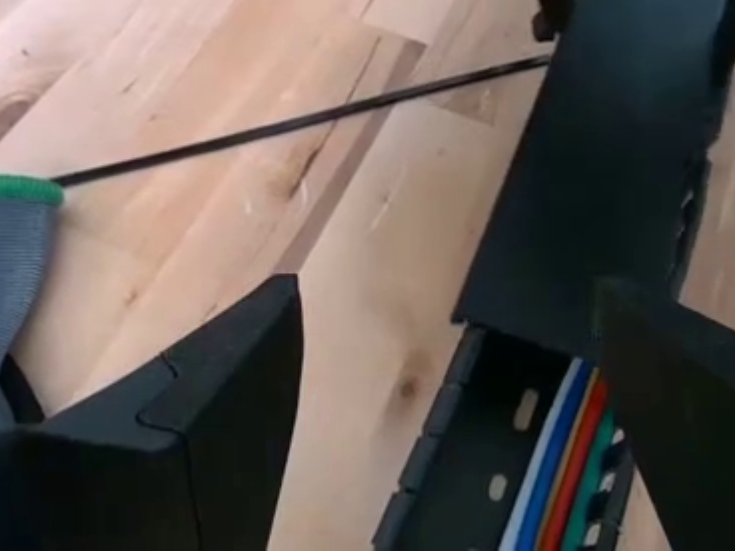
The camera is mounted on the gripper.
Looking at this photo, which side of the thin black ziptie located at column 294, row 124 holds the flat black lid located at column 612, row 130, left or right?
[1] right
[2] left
1

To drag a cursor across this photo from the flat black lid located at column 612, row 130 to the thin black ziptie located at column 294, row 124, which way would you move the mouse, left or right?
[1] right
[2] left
2

